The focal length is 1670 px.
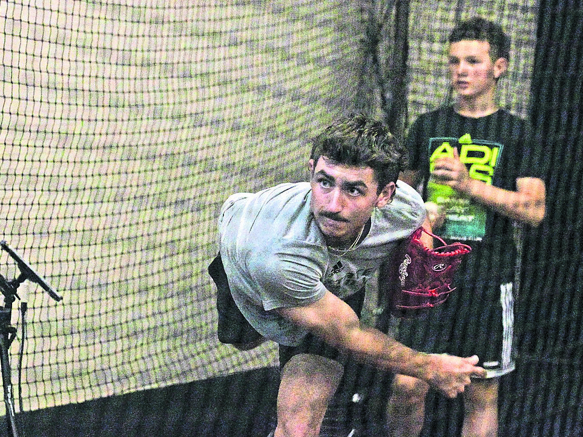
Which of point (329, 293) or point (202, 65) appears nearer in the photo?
point (329, 293)

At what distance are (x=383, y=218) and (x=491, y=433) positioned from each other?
138cm

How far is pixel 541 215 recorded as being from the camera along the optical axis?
562cm

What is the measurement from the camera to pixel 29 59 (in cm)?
763

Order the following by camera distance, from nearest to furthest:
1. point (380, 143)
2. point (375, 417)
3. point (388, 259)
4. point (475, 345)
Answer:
point (380, 143), point (388, 259), point (475, 345), point (375, 417)

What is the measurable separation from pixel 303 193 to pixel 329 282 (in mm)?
341

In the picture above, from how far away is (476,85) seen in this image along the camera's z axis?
559cm

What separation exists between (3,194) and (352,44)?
1890 mm

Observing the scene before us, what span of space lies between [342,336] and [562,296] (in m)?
3.73

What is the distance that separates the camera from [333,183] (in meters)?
4.22

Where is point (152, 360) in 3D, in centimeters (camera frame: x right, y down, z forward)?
(-64, 65, 769)

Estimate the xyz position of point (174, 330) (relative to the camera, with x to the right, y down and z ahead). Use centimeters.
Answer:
(-55, 53, 786)

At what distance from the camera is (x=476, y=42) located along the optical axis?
561 centimetres

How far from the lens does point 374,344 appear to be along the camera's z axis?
14.3 ft

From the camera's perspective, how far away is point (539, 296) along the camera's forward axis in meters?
7.84

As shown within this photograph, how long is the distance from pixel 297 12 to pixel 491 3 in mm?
1176

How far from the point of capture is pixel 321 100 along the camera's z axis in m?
8.47

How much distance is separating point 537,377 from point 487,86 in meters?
2.57

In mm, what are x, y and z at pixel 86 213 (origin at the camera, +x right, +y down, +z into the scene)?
(-960, -21, 7802)

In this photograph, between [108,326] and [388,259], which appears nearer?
[388,259]

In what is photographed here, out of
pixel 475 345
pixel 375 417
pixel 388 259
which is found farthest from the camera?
pixel 375 417

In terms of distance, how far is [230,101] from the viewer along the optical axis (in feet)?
27.4

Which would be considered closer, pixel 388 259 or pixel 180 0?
pixel 388 259
